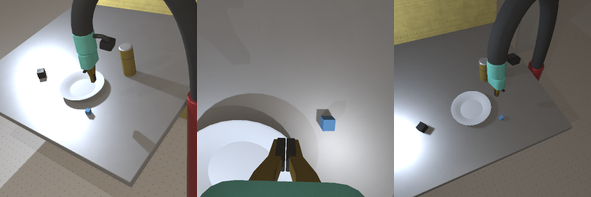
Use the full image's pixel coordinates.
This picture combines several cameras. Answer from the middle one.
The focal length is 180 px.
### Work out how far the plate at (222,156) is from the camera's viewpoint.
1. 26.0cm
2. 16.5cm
1

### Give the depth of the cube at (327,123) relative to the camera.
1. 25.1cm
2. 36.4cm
1

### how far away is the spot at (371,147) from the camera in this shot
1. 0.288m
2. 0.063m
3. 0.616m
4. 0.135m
1

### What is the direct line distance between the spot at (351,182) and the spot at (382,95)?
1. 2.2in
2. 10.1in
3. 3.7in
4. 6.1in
4

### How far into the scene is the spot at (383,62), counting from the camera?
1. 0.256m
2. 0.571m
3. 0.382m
1

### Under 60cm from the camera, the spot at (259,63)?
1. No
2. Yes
2

